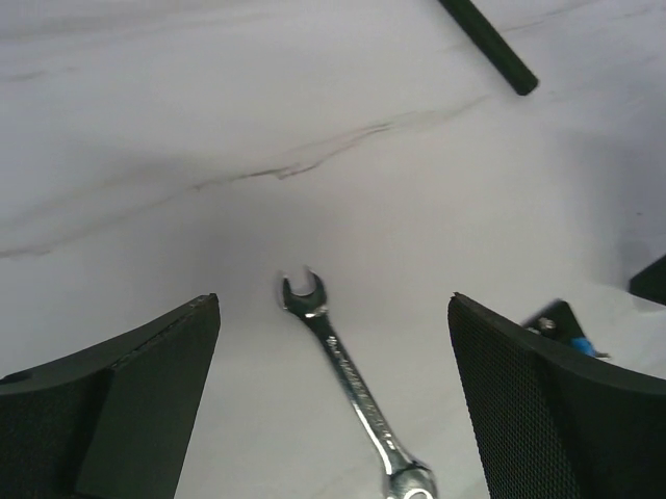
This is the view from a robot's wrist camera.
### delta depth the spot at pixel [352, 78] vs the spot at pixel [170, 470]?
Roughly 17.8 cm.

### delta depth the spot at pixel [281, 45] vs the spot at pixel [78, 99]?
Roughly 5.1 cm.

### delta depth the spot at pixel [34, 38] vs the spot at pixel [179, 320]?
Roughly 10.9 cm.

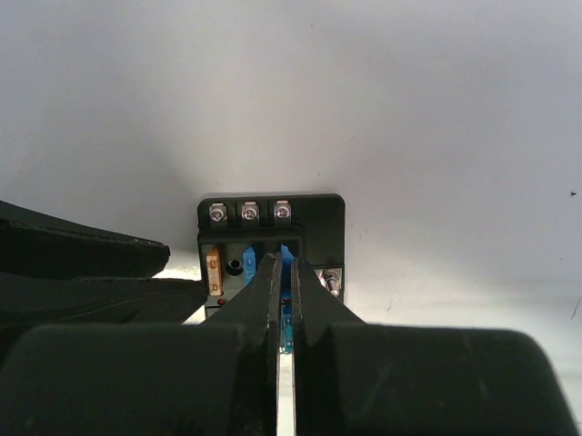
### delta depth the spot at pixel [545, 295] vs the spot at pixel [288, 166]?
Roughly 2.8 cm.

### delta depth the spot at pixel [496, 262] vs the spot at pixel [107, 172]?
Roughly 2.5 cm.

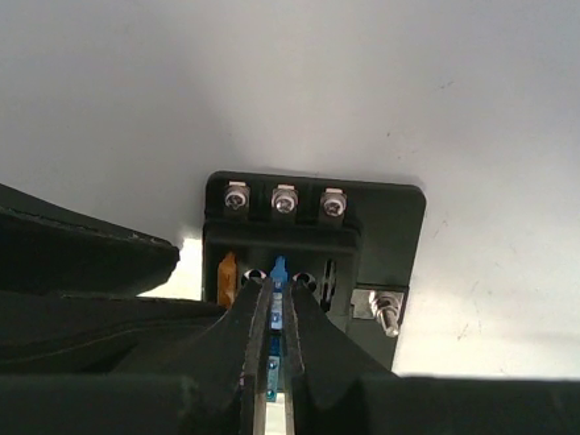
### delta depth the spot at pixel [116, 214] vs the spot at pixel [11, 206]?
Roughly 4.8 cm.

